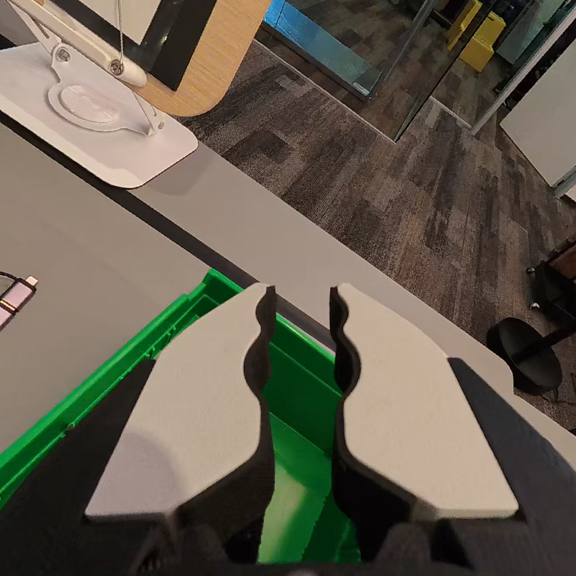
If I'm looking through this camera, how far away is the spot at pixel 292,472?
A: 0.52 metres
B: 0.36 metres
B: 0.36 metres
Which is the closer of the two, the spot at pixel 267,148 or the spot at pixel 79,168?
A: the spot at pixel 79,168
B: the spot at pixel 267,148
A: the spot at pixel 79,168
quick check: the spot at pixel 337,97 or the spot at pixel 227,536 closer to cam?
A: the spot at pixel 337,97
B: the spot at pixel 227,536
B: the spot at pixel 227,536
Figure out whether the spot at pixel 468,300 or the spot at pixel 359,109 is nearer the camera.
A: the spot at pixel 468,300
B: the spot at pixel 359,109
A: the spot at pixel 468,300
How much is the distance from the spot at pixel 227,536 to the spot at pixel 359,109?
A: 6.13 metres
B: 2.99 metres
C: 12.57 metres
D: 25.79 metres
B: 2.99 metres
